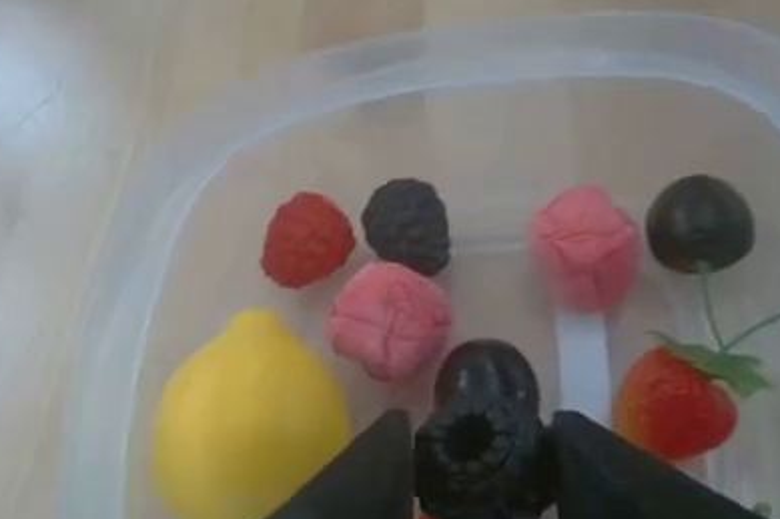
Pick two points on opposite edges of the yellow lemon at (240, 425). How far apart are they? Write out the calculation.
True size ~ 4.5 cm
Endpoints: (160, 496), (318, 357)
Size in pixels = sqrt((318 - 160)**2 + (496 - 357)**2) = 210 px
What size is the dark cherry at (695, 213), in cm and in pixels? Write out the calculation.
True size ~ 2.5 cm
Endpoints: (685, 176), (712, 270)
Size in pixels = sqrt((712 - 685)**2 + (270 - 176)**2) = 98 px
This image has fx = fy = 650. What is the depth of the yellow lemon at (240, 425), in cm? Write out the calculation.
Depth = focal length * true size / size in pixels = 650 * 4.5 / 210 = 13.9 cm
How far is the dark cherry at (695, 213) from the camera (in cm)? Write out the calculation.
Depth = focal length * true size / size in pixels = 650 * 2.5 / 98 = 16.6 cm
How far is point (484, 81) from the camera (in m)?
0.222
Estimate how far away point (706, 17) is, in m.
0.216
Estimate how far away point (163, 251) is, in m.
0.211
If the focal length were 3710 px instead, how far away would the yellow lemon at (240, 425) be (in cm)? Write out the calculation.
Depth = focal length * true size / size in pixels = 3710 * 4.5 / 210 = 79.5 cm
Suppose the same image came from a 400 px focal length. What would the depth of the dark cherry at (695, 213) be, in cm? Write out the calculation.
Depth = focal length * true size / size in pixels = 400 * 2.5 / 98 = 10.2 cm
